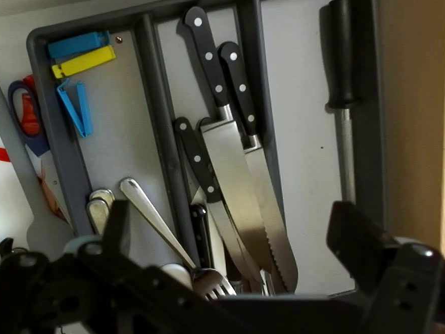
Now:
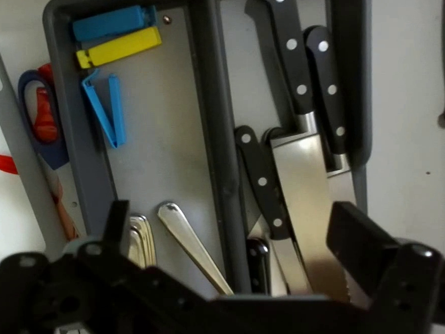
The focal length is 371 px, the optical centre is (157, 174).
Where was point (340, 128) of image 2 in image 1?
[250, 116]
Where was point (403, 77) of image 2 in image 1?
[296, 76]
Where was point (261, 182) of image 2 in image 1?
[196, 159]
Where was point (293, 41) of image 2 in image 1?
[210, 54]
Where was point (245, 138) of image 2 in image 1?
[182, 126]
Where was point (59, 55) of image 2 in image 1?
[39, 70]
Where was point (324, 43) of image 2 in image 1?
[234, 54]
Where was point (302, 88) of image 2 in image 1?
[219, 87]
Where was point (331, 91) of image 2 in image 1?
[241, 88]
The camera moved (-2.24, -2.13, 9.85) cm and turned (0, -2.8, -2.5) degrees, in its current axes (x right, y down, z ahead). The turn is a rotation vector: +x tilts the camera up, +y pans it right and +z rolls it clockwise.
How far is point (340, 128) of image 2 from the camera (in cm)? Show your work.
Match in image 1: (250, 116)
Lens distortion: small
With the camera's turn undone = (250, 116) rotated by (0, 2.8, 2.5) degrees = (272, 120)
Disparity in x = 272 - 340 = -68 px
Pixels from centre = 272 - 157 = 115 px
Depth = (focal length * move right - pixels from centre * move ahead) / disparity = (371 * (-2.24) - 115 * 9.85) / (-68) = (-831.04 - 1132.75) / (-68) = -1963.79 / (-68) = 28.9 cm
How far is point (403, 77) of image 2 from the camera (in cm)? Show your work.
Match in image 1: (296, 76)
Lens distortion: small
With the camera's turn undone = (296, 76) rotated by (0, 2.8, 2.5) degrees = (321, 81)
Disparity in x = 321 - 403 = -82 px
Pixels from centre = 321 - 157 = 164 px
Depth = (focal length * move right - pixels from centre * move ahead) / disparity = (371 * (-2.24) - 164 * 9.85) / (-82) = (-831.04 - 1615.4) / (-82) = -2446.44 / (-82) = 29.8 cm
